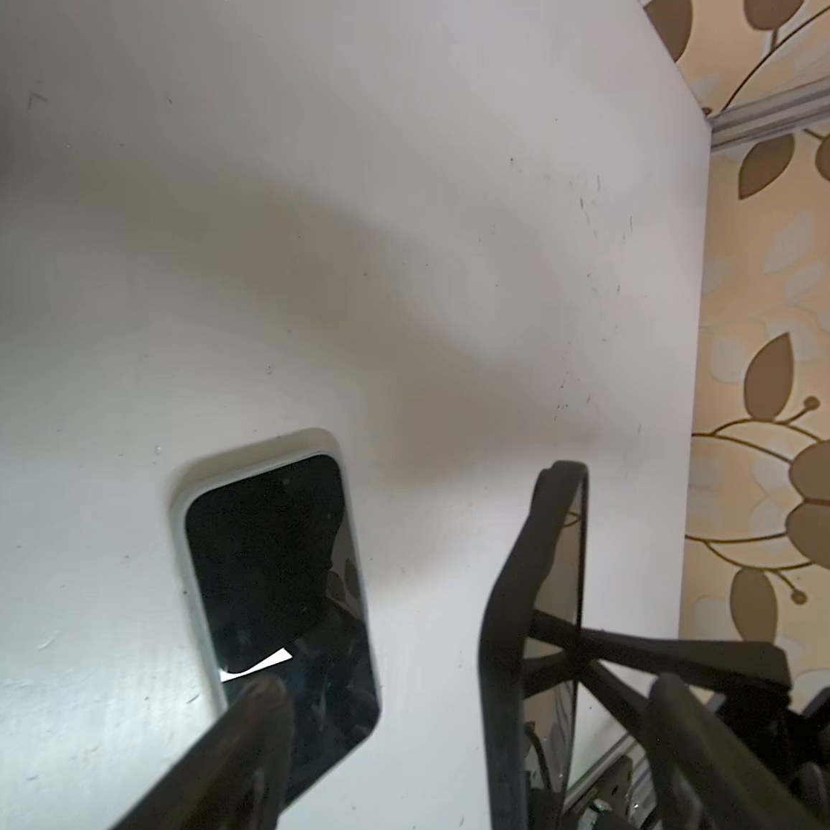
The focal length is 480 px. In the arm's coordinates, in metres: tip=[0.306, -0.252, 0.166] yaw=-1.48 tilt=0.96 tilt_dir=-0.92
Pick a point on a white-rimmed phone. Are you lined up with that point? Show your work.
White-rimmed phone: at (274, 597)
Going straight down, the gripper lands at: (170, 567)
Offset right in the picture ≈ 0.037 m
Offset up in the picture ≈ -0.018 m
Picture right, in the arm's axes = (cos(yaw), sin(yaw)) = (cos(-1.48), sin(-1.48)) = (0.091, -0.996)
Picture up, in the arm's axes = (-sin(yaw), cos(yaw)) = (0.996, 0.091)
Move = offset right × picture right + offset up × picture up = 0.037 × (0.091, -0.996) + (-0.018) × (0.996, 0.091) = (-0.015, -0.038) m
Goal = tip + move = (0.306, -0.252) + (-0.015, -0.038) = (0.291, -0.290) m
Length of the move = √((-0.015)² + (-0.038)²) = 0.041 m
Lined up (within 0.02 m)? 0.041 ≥ 0.02, so no
